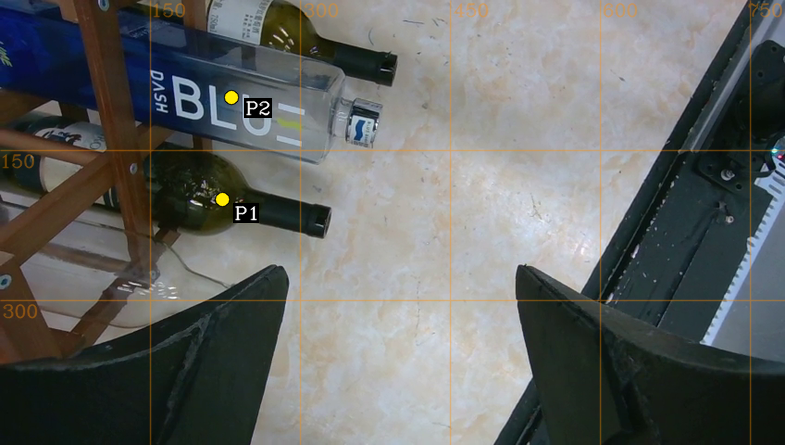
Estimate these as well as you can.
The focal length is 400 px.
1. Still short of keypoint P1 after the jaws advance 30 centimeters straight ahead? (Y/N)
N.
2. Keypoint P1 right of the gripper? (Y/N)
N.
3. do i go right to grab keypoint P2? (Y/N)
N.
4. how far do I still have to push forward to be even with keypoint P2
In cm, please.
15.9 centimeters.
